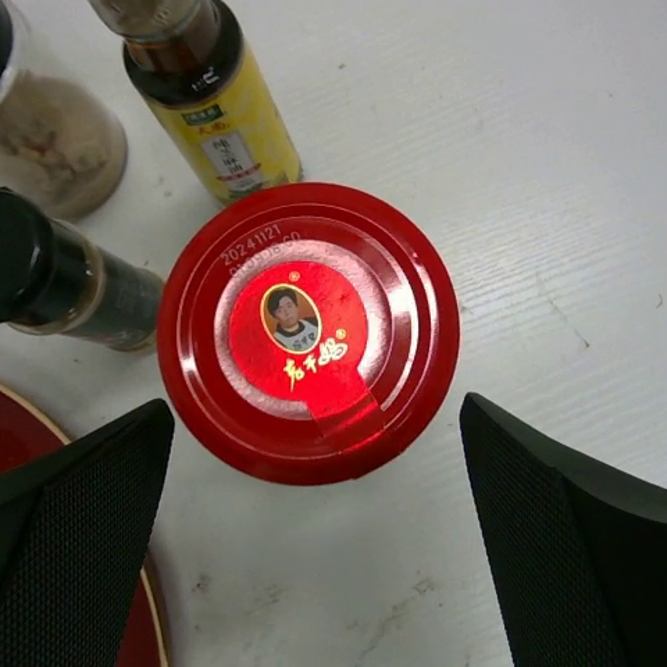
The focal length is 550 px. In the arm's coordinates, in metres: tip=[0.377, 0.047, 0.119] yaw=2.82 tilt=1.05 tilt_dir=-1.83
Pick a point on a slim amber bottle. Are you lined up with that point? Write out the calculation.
Slim amber bottle: pixel (213, 97)
Going straight down, the gripper lands at: (314, 409)
Gap right in the image ≈ -0.030 m
Gap up in the image ≈ 0.093 m
Image right, in the arm's axes = (cos(yaw), sin(yaw)) = (cos(2.82), sin(2.82)) = (-0.949, 0.316)
Image up, in the arm's axes = (-sin(yaw), cos(yaw)) = (-0.316, -0.949)
Move = gap right · image right + gap up · image up = -0.030 · (-0.949, 0.316) + 0.093 · (-0.316, -0.949) = (-0.001, -0.098) m
New position = tip + move = (0.377, 0.047) + (-0.001, -0.098) = (0.376, -0.051) m
Distance to move = √((-0.001)² + (-0.098)²) = 0.098 m
Lined up (within 0.02 m)? 0.098 ≥ 0.02, so no
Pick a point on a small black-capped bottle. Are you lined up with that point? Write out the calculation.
Small black-capped bottle: pixel (39, 271)
Going straight down, the gripper lands at: (314, 409)
Gap right in the image ≈ -0.080 m
Gap up in the image ≈ 0.041 m
Image right, in the arm's axes = (cos(yaw), sin(yaw)) = (cos(2.82), sin(2.82)) = (-0.949, 0.316)
Image up, in the arm's axes = (-sin(yaw), cos(yaw)) = (-0.316, -0.949)
Move = gap right · image right + gap up · image up = -0.080 · (-0.949, 0.316) + 0.041 · (-0.316, -0.949) = (0.063, -0.064) m
New position = tip + move = (0.377, 0.047) + (0.063, -0.064) = (0.440, -0.017) m
Distance to move = √(0.063² + (-0.064)²) = 0.090 m
Lined up (within 0.02 m)? 0.090 ≥ 0.02, so no
